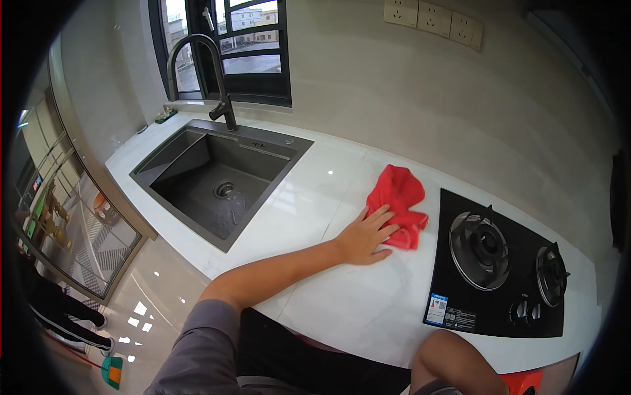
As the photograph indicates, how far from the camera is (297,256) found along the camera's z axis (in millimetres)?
360

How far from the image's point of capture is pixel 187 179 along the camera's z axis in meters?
0.890

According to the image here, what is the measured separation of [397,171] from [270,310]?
1.481ft

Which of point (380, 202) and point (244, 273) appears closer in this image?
point (244, 273)

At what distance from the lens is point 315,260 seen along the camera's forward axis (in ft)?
1.193

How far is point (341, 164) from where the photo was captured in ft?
1.975

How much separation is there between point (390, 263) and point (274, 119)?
691 millimetres

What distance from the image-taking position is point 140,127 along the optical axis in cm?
91.3

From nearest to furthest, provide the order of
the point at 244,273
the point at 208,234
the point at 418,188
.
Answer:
the point at 244,273
the point at 208,234
the point at 418,188

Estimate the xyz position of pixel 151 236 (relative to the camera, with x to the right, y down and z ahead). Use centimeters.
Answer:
(-147.6, 31.2, 130.0)

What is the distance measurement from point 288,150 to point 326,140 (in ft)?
0.455

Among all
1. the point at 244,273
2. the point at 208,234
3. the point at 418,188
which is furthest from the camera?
the point at 418,188

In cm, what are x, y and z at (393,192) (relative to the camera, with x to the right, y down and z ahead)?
(18.1, -2.0, 46.7)

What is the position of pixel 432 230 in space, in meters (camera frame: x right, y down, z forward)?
(0.291, 0.075, 0.454)

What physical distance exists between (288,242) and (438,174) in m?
0.532

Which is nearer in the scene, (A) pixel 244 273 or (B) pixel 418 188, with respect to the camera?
(A) pixel 244 273

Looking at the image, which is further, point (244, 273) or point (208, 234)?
point (208, 234)

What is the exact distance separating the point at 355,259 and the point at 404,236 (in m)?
0.119

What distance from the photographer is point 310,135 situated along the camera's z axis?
712mm

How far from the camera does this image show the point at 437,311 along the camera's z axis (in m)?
0.318

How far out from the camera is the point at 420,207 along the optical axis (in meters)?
0.488

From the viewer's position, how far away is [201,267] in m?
0.391

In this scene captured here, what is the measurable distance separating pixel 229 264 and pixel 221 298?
5.67 inches
